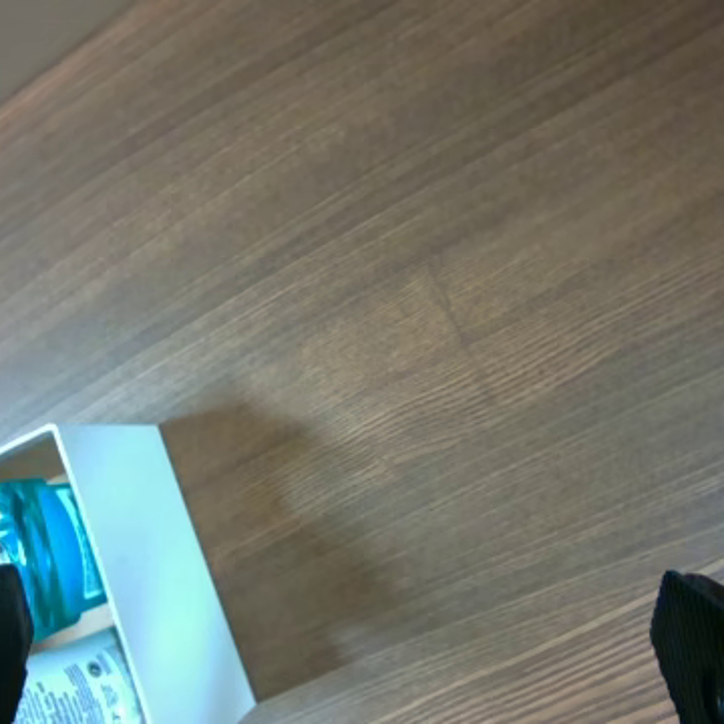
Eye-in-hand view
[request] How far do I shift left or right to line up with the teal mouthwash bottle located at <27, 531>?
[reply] left by 154 millimetres
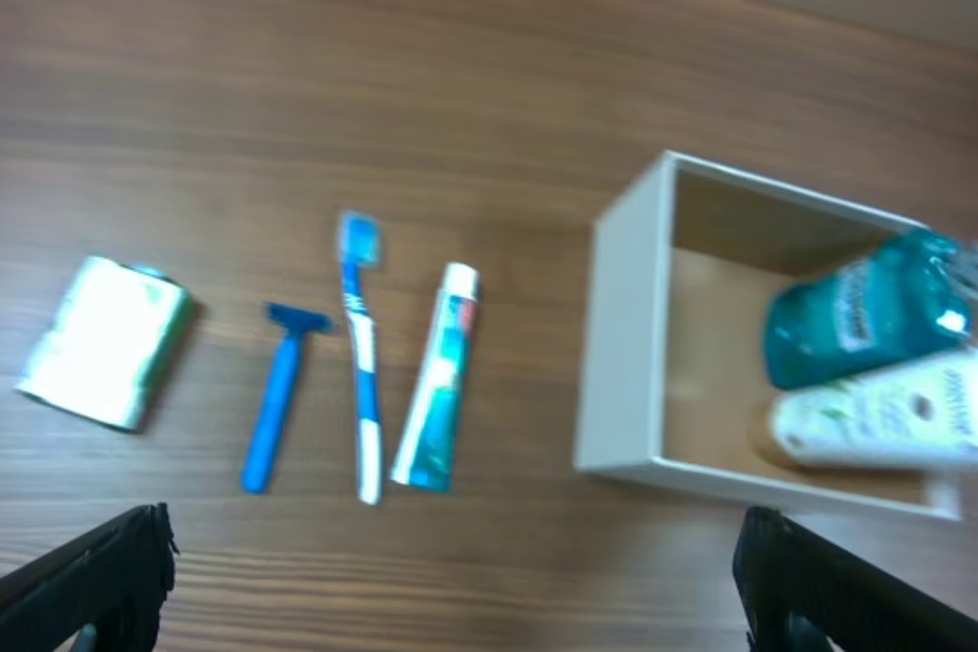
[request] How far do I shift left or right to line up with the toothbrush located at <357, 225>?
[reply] left by 67 millimetres
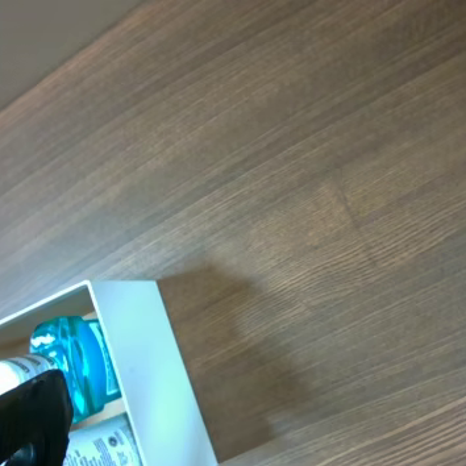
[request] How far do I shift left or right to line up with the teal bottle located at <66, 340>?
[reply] left by 157 millimetres
